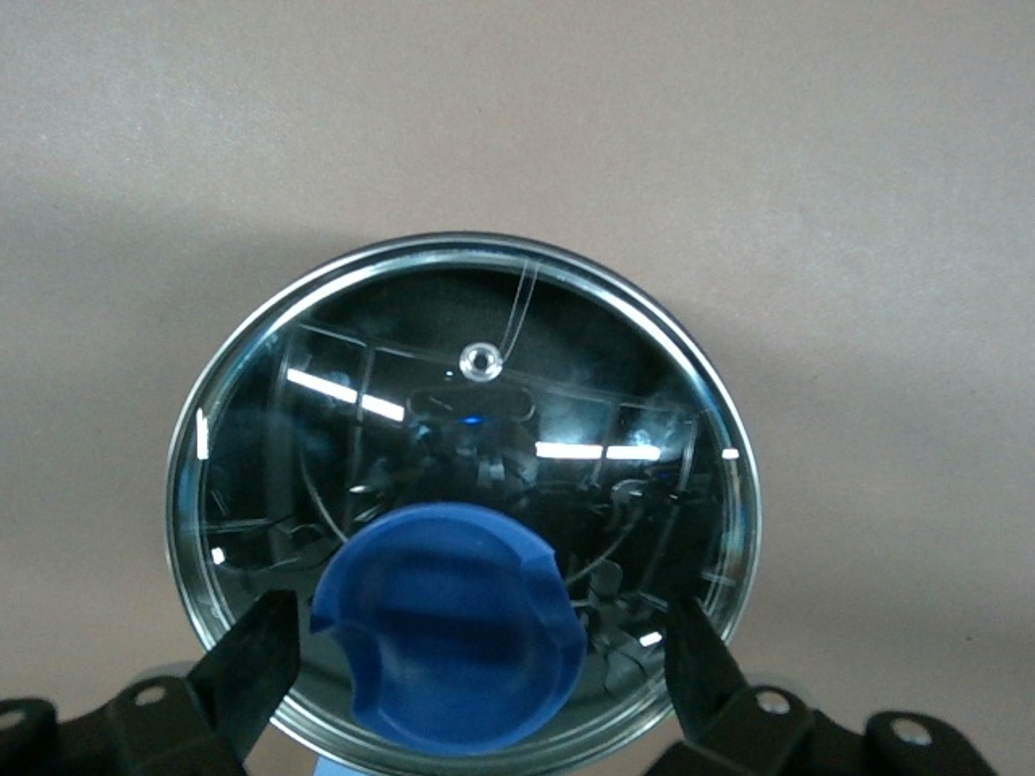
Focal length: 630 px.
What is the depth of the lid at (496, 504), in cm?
17.8
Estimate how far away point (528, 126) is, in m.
0.237
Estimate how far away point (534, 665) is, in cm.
13.8
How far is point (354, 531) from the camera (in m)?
0.177
